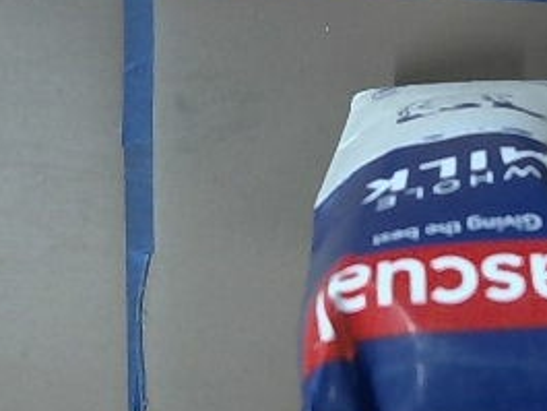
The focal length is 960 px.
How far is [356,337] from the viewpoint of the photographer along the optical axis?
0.489 feet

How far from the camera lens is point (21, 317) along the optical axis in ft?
1.205

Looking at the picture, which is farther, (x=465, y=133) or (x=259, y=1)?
(x=259, y=1)

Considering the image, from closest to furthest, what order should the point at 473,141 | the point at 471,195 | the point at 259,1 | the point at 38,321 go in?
1. the point at 471,195
2. the point at 473,141
3. the point at 259,1
4. the point at 38,321

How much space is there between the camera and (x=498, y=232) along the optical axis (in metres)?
0.152

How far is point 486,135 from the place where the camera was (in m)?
0.190

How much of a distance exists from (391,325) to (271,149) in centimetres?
19.0

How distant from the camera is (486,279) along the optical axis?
0.145 metres

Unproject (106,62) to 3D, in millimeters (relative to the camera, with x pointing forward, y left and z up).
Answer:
(331, 55, 48)

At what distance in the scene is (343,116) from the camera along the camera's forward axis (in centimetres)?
32.3

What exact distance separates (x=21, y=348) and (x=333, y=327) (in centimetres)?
24.7

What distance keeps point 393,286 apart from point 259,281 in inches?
7.93

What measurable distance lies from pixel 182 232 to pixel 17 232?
59 mm

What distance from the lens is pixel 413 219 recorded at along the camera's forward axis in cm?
16.1

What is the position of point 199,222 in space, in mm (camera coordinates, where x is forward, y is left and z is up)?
(344, 26, -6)

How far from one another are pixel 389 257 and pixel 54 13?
0.686ft

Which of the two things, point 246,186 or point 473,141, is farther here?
point 246,186

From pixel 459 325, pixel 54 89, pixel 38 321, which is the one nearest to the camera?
pixel 459 325

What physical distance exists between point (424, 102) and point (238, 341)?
15.7 centimetres

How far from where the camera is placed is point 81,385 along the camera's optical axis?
1.223ft

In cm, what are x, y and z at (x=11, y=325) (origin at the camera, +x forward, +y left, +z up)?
(36.9, 9.5, -4.4)

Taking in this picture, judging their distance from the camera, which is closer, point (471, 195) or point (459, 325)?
point (459, 325)

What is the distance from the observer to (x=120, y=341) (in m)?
0.364
